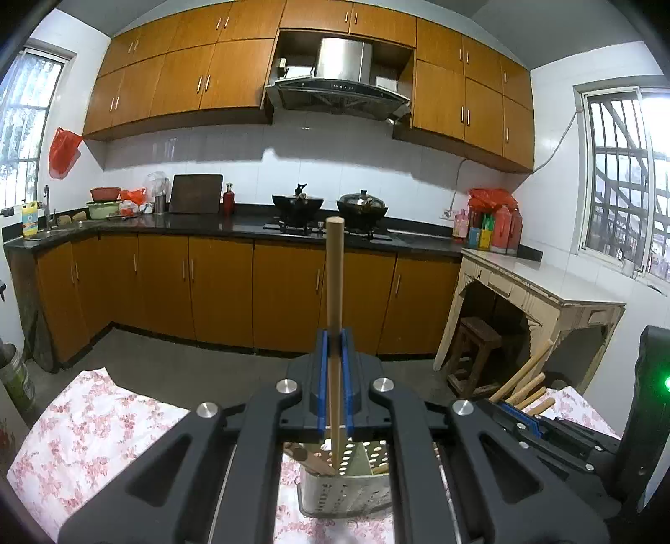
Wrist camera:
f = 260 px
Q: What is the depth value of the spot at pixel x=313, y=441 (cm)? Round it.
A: 7 cm
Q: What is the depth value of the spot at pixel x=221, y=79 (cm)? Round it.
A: 113 cm
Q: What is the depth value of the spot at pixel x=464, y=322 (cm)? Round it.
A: 125 cm
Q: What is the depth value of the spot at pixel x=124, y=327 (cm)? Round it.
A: 138 cm
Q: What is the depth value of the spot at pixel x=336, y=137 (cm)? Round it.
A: 166 cm
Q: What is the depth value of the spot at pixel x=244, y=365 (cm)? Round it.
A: 137 cm
